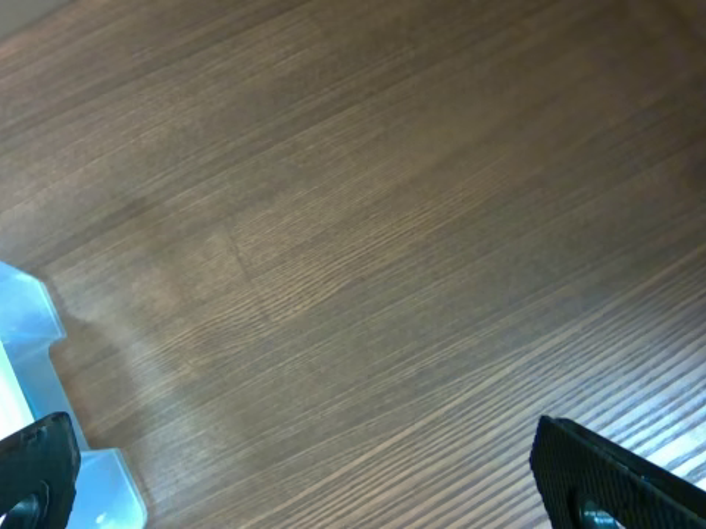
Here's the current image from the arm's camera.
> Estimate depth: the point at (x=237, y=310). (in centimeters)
39.1 cm
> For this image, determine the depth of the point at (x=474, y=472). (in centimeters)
36.8 cm
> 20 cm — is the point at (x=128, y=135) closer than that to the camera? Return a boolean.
false
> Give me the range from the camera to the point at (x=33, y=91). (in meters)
0.431 m
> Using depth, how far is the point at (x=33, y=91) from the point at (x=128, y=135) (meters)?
0.111 m
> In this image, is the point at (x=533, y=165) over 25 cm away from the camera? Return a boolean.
true
